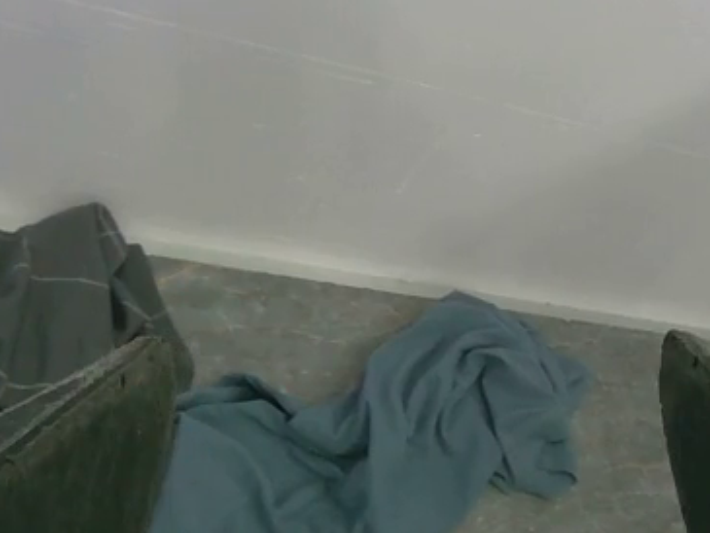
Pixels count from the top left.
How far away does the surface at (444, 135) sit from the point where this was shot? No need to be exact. About 77 centimeters.
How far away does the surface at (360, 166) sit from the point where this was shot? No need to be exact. About 79 centimeters.
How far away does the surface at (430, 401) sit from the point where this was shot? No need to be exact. About 75 centimeters.
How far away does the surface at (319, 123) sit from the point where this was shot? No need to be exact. About 75 centimeters.
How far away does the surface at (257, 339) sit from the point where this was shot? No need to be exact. About 79 centimeters.
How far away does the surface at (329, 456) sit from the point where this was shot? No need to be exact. About 70 centimeters.
